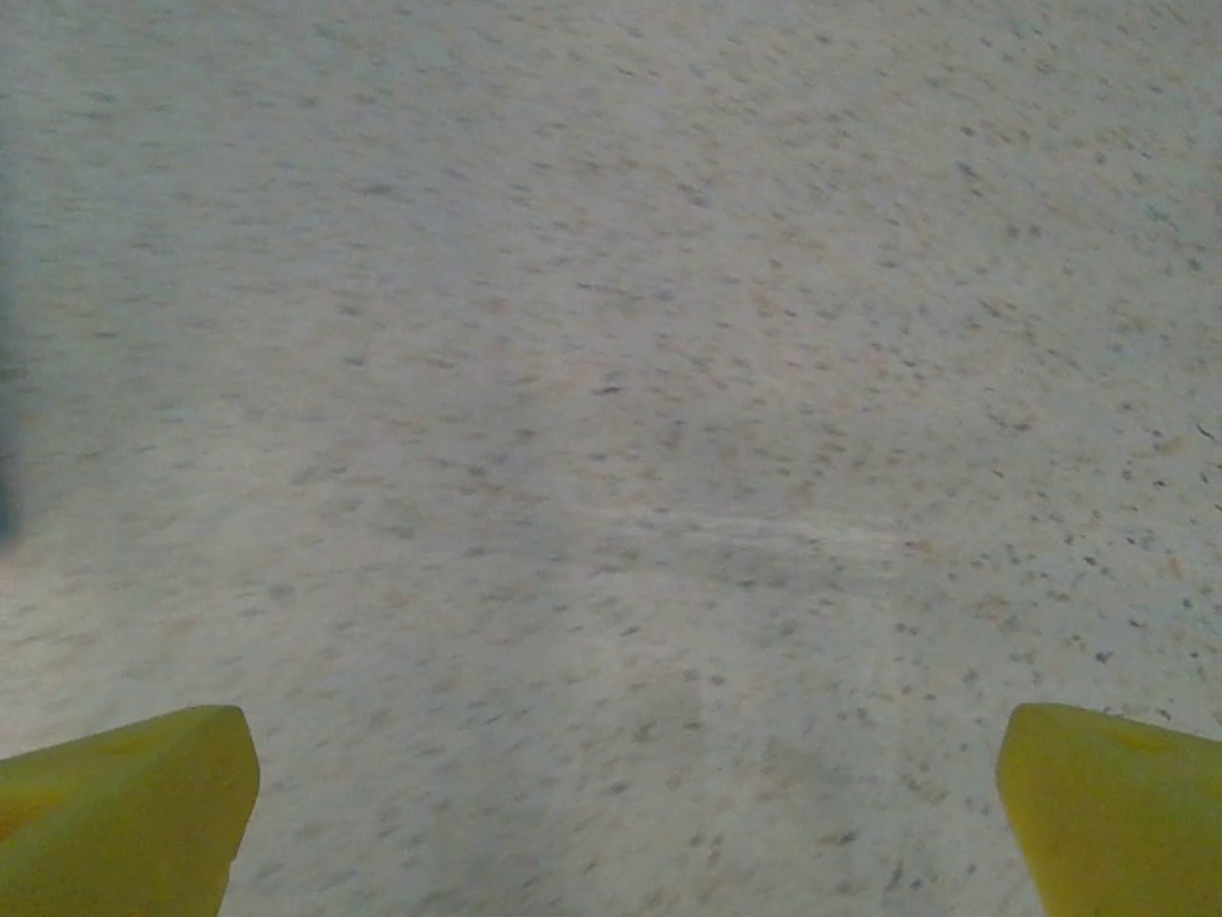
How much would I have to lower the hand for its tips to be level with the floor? The drop is 91 mm.
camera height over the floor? It's 190 mm up.
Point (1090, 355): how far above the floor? Its height is 0 mm.
